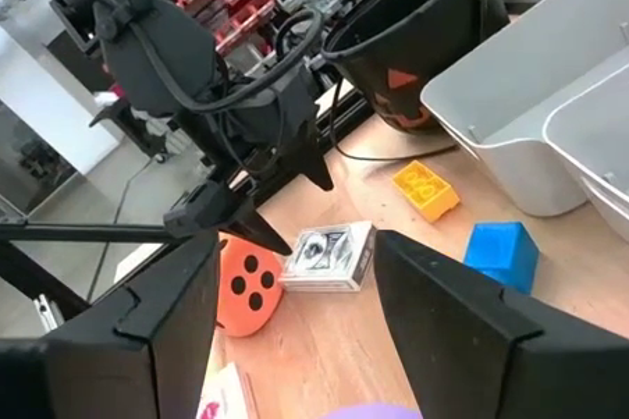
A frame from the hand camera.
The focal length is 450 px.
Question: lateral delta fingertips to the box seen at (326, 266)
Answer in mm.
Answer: 57 millimetres to the right

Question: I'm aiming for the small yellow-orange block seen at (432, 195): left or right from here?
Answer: right

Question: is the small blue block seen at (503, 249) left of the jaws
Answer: no

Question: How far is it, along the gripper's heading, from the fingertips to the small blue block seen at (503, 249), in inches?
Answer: about 6.0 inches

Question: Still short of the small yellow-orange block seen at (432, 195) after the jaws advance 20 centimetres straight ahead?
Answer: yes

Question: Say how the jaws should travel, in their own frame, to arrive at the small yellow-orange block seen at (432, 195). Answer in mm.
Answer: 143 millimetres to the right, then 98 millimetres down, then 256 millimetres forward

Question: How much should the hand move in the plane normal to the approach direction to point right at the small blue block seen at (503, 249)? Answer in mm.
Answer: 149 millimetres to the right, then 91 millimetres down

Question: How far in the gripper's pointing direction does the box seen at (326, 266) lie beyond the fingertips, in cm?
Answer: about 26.2 centimetres

